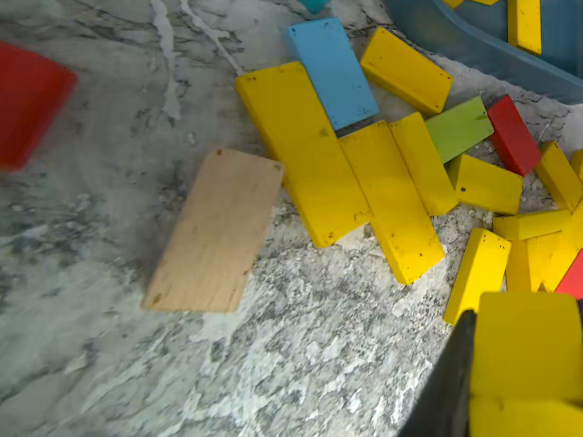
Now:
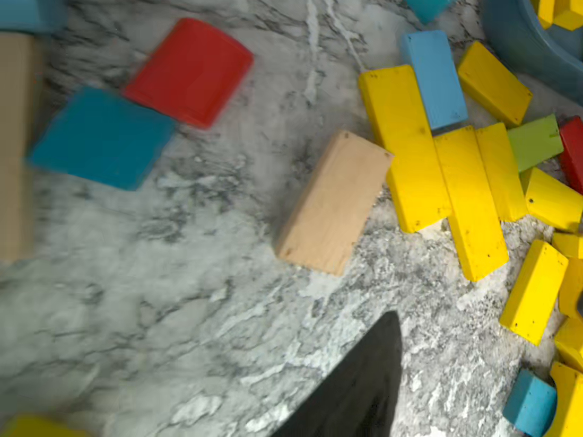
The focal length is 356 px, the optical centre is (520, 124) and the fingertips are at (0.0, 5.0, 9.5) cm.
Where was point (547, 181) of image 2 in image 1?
[480, 166]
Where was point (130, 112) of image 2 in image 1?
out of view
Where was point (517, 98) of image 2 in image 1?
[435, 84]
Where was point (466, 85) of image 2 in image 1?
[372, 76]
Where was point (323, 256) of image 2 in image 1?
[205, 295]
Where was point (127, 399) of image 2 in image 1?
out of view
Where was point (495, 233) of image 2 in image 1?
[425, 230]
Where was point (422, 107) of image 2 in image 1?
[320, 107]
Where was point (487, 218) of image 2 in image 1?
[414, 216]
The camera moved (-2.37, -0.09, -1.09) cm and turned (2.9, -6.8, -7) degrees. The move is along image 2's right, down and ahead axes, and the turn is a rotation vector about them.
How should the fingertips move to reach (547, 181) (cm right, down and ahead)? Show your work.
In image 1: (480, 166)
Lens distortion: small
With the camera's turn undone = (480, 166) rotated by (-2.9, 6.8, 7) degrees = (516, 181)
Shift in x = 516 - 547 = -31 px
Pixels from centre = 516 - 520 = -4 px
Depth = (focal length * move right - pixels from centre * move ahead) / shift = (356 * (-2.37) - (-4) * (-1.09)) / (-31) = (-843.72 - 4.36) / (-31) = -848.08 / (-31) = 27.4 cm
Right of the camera ≈ 2.1 cm
Down from the camera ≈ 4.1 cm
From the fingertips = (right, down, depth) - fingertips = (2.1, 4.1, 27.4) - (0.0, 5.0, 9.5) = (2.1, -0.9, 17.9) cm
Between the fingers? no
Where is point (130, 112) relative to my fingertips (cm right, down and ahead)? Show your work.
In image 1: out of view, so can't triangulate
Depth ≈ 13.8 cm
Right of the camera = (x - centre x) * depth / focal length = (130 - 520) * 13.8 / 356 = -15.1 cm
Down from the camera = (y - centre y) * depth / focal length = (112 - 124) * 13.8 / 356 = -0.5 cm
From the fingertips = (right, down, depth) - fingertips = (-15.1, -0.5, 13.8) - (0.0, 5.0, 9.5) = (-15.1, -5.5, 4.3) cm
Between the fingers? no
